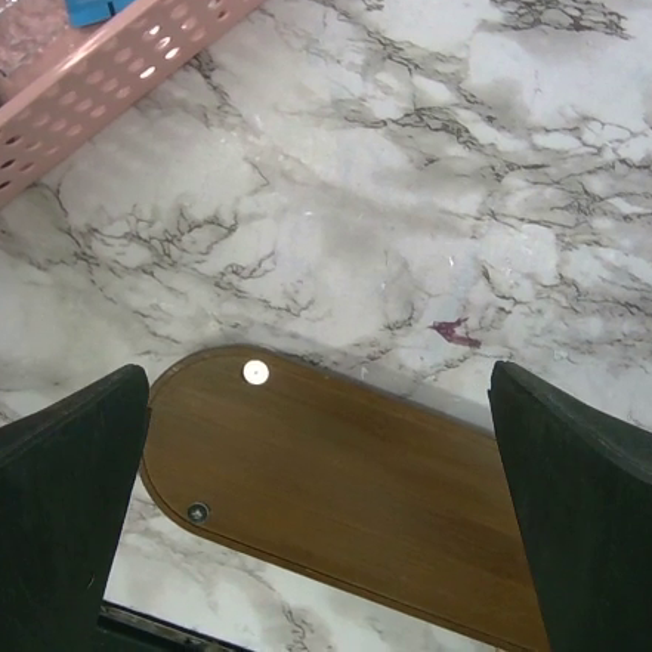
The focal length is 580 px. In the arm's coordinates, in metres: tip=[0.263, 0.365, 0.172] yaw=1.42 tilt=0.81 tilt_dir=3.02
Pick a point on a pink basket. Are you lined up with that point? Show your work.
Pink basket: pixel (200, 0)
Spot straight below the gripper: (343, 321)
Error right in the picture ≈ -0.055 m
Error up in the picture ≈ 0.140 m
Picture right, in the arm's axes = (cos(yaw), sin(yaw)) = (cos(1.42), sin(1.42)) = (0.150, 0.989)
Picture up, in the arm's axes = (-sin(yaw), cos(yaw)) = (-0.989, 0.150)
Move = error right × picture right + error up × picture up = -0.055 × (0.150, 0.989) + 0.140 × (-0.989, 0.150) = (-0.147, -0.033) m
Target = tip + move = (0.263, 0.365) + (-0.147, -0.033) = (0.116, 0.332) m
Distance to move = √((-0.147)² + (-0.033)²) = 0.151 m
Lined up (within 0.02 m)? 0.151 ≥ 0.02, so no
